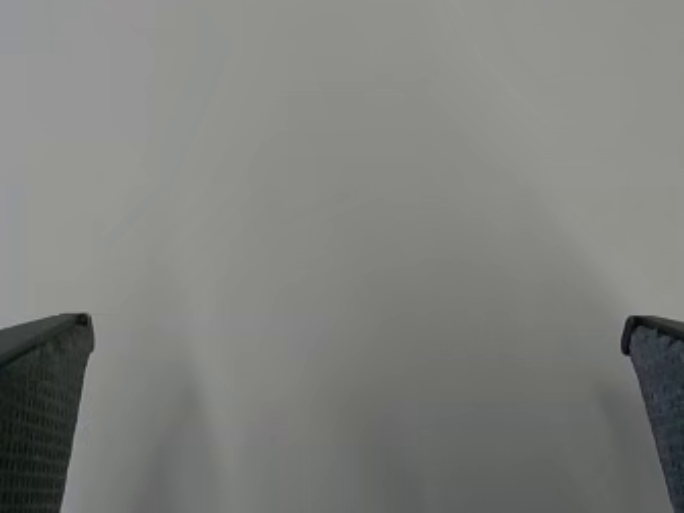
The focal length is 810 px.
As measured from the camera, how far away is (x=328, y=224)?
0.523ft

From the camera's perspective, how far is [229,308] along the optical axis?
146mm

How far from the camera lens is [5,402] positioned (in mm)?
72

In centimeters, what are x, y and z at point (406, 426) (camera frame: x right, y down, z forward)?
(1.0, 2.7, 12.9)

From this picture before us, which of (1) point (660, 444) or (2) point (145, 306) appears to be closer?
(1) point (660, 444)

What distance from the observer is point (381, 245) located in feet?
0.510

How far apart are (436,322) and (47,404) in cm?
7.4

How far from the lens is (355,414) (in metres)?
0.131

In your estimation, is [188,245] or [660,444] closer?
[660,444]

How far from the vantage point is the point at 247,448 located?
127 mm

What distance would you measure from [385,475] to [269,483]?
1.8 cm

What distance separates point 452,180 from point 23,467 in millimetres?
111

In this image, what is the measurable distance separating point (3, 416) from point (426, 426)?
7.3 centimetres

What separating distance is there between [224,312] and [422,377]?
38 millimetres

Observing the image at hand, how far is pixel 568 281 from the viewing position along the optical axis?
5.75 inches

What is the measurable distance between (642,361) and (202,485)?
0.067 m

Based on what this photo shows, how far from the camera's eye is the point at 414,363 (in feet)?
0.448

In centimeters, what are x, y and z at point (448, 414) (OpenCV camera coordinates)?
(1.7, 2.5, 12.9)

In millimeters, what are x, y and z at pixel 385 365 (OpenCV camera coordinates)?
(7, 19, 137)

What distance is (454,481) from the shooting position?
0.121 m
